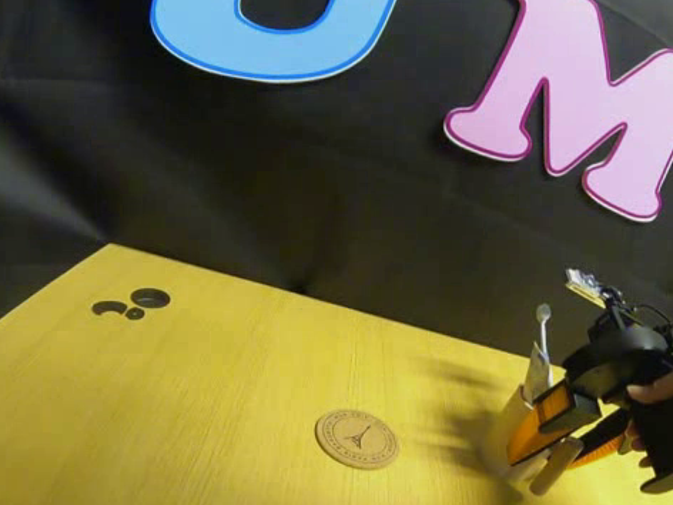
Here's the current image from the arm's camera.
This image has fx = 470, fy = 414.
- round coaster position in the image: <355, 438>
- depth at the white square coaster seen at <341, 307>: White square coaster not found
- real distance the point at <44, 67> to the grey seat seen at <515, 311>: Not in view
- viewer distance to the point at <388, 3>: 477 millimetres
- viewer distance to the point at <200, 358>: 487 millimetres
